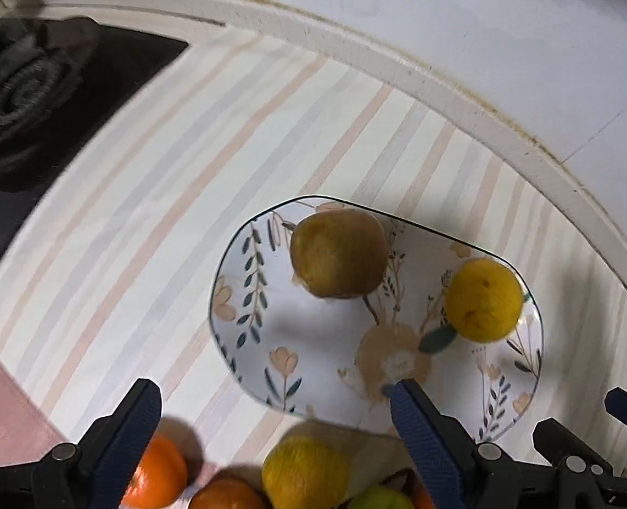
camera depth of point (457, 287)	22.7 cm
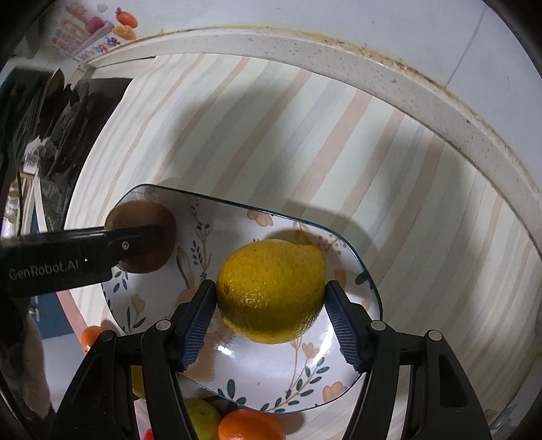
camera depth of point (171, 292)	17.5 cm
